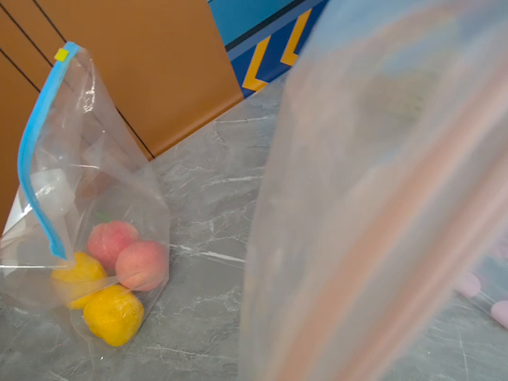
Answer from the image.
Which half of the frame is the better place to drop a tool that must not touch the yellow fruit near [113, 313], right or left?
right
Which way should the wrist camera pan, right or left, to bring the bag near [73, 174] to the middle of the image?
left
